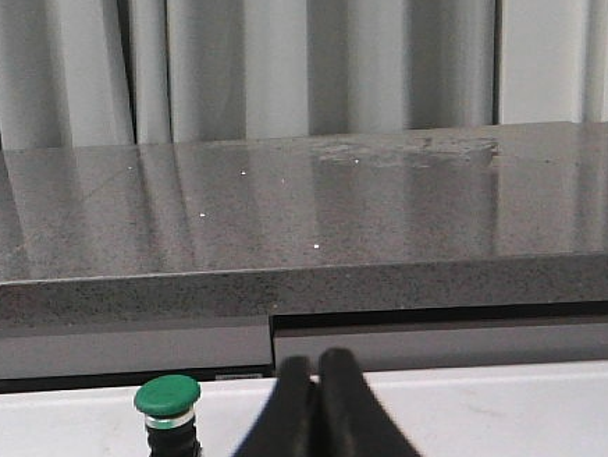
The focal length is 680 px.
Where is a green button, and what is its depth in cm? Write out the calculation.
Pixel: (167, 394)
Edge pixels: (135, 395), (198, 395)
Size in the image = 198 - 135 = 63 px
Physical size ~ 3.7 cm
Distance = focal length * physical size / size in the image = 680 * 3.7 / 63 = 39.9 cm
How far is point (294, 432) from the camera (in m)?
0.086
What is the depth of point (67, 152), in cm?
108.6
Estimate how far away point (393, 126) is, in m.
1.131
